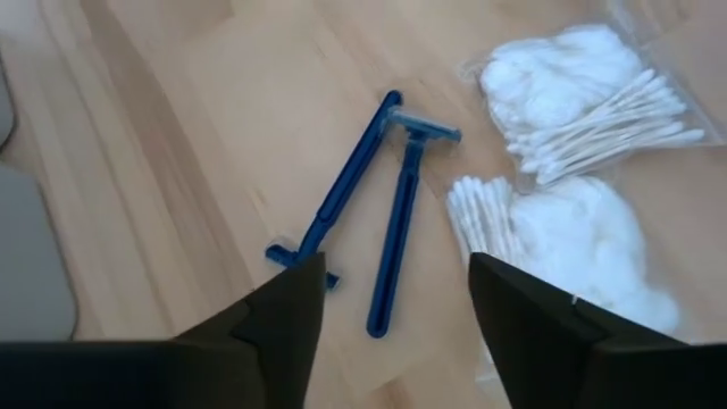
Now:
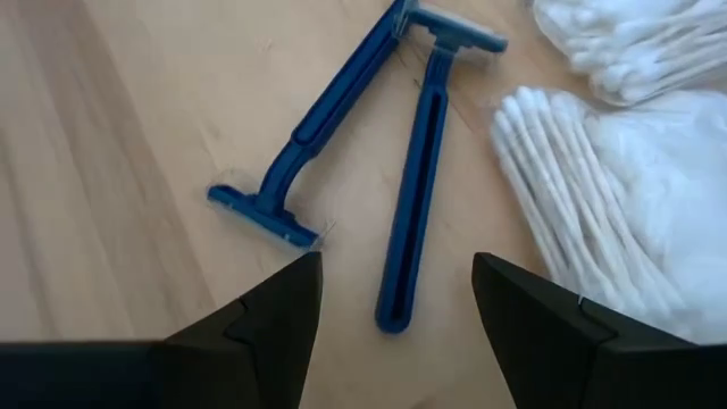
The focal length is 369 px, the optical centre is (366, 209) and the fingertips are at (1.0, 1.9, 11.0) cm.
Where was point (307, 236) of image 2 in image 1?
[328, 280]
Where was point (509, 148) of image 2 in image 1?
[456, 216]
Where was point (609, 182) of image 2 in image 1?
[516, 245]
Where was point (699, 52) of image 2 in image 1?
[590, 149]
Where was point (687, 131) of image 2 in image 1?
[570, 212]
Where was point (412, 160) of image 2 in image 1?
[393, 221]
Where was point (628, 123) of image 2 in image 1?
[534, 203]
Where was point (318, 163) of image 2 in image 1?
[334, 229]
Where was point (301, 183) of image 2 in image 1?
[324, 244]
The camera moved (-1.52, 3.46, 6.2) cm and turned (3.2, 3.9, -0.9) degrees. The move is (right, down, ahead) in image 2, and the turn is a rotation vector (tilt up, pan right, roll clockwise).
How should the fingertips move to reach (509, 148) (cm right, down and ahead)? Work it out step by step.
Same point in image 1: (456, 216)
Lens distortion: small
Corrected for the turn = (456, 216) rotated by (-3.2, -3.9, 0.9) degrees = (430, 238)
Parallax in y = 238 - 148 = 90 px
Pixels from centre = 238 - 209 = 29 px
Depth = (focal length * move down - pixels from centre * move ahead) / parallax = (369 * 3.46 - 29 * 6.2) / 90 = (1276.74 - 179.8) / 90 = 1096.94 / 90 = 12.2 cm
Right of the camera = (x - centre x) * depth / focal length = (509 - 366) * 12.2 / 369 = 4.7 cm
Down from the camera = (y - centre y) * depth / focal length = (148 - 209) * 12.2 / 369 = -2.0 cm
Offset = (right, down, depth) - fingertips = (4.7, -2.0, 12.2) - (1.0, 1.9, 11.0) = (3.7, -3.9, 1.2) cm
Is that point where the fingertips would close? no
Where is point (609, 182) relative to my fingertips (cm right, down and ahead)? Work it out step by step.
Same point in image 1: (516, 245)
Lens distortion: small
Corrected for the turn = (516, 245) rotated by (-3.2, -3.9, 0.9) degrees = (488, 267)
Parallax in x = 488 - 609 = -121 px
Pixels from centre = 488 - 366 = 122 px
Depth = (focal length * move right - pixels from centre * move ahead) / parallax = (369 * (-1.52) - 122 * 6.2) / (-121) = (-560.88 - 756.4) / (-121) = -1317.28 / (-121) = 10.9 cm
Right of the camera = (x - centre x) * depth / focal length = (609 - 366) * 10.9 / 369 = 7.2 cm
Down from the camera = (y - centre y) * depth / focal length = (182 - 209) * 10.9 / 369 = -0.8 cm
Offset = (right, down, depth) - fingertips = (7.2, -0.8, 10.9) - (1.0, 1.9, 11.0) = (6.2, -2.7, -0.1) cm
Is that point where the fingertips would close? no
